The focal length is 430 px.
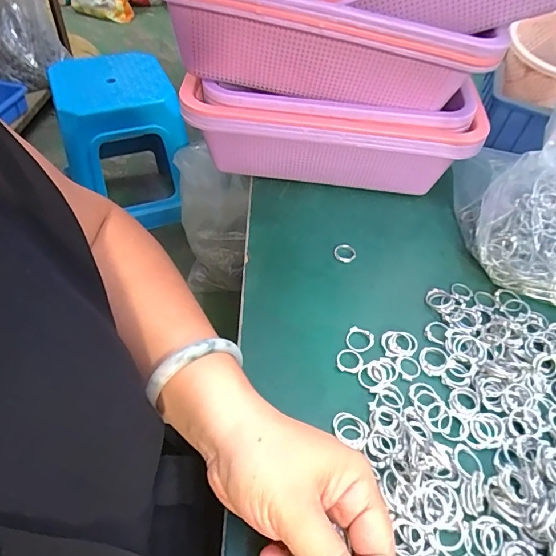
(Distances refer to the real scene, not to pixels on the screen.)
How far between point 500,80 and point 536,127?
0.404 ft

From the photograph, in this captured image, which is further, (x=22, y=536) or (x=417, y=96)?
(x=417, y=96)

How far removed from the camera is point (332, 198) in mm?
474

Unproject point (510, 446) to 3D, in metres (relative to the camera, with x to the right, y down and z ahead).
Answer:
(0.165, 0.120, 0.303)

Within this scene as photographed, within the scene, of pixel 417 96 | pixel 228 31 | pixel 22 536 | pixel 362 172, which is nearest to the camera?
pixel 22 536

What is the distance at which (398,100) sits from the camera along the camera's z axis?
1.270 ft

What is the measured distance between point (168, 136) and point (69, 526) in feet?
3.456

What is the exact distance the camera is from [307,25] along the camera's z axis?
1.079 feet

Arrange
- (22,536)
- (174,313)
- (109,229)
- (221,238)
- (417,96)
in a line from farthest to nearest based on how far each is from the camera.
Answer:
(221,238) → (417,96) → (109,229) → (174,313) → (22,536)

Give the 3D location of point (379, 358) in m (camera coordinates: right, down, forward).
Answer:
(0.082, 0.064, 0.341)

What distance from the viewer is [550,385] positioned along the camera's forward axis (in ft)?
1.112

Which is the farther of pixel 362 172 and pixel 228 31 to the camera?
pixel 362 172

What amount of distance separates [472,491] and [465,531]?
0.025m

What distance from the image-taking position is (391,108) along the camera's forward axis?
390 millimetres

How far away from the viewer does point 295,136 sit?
1.308 ft

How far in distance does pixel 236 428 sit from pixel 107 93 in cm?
108.4

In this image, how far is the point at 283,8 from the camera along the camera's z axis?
0.319 meters

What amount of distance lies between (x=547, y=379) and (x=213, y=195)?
2.834 feet

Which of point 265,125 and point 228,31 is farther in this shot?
point 265,125

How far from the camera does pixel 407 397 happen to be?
0.324m

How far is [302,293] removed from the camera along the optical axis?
0.381 m

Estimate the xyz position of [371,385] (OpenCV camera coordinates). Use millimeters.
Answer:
(72, 82, 327)

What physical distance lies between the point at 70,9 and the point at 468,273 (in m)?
2.743
